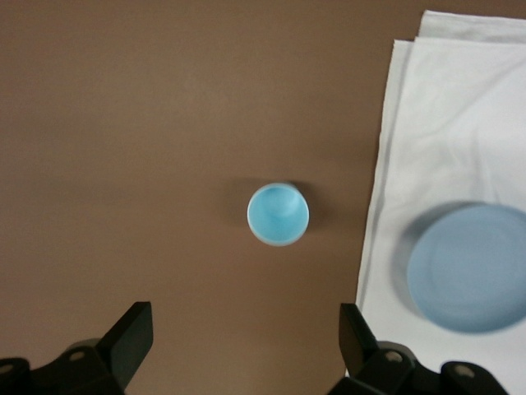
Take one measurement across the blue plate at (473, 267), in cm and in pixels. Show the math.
Actual size ≈ 19.0 cm
Edges: (466, 206), (466, 332)
Apparent size = 332 − 206 = 126 px
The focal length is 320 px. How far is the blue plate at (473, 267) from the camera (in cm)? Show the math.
Depth = focal length × actual size ÷ apparent size = 320 × 19.0 ÷ 126 = 48.3 cm
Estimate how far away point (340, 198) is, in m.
0.465
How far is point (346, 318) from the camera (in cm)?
13.7
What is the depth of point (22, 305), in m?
0.556
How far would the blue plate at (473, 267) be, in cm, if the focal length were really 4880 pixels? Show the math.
Depth = focal length × actual size ÷ apparent size = 4880 × 19.0 ÷ 126 = 735.9 cm
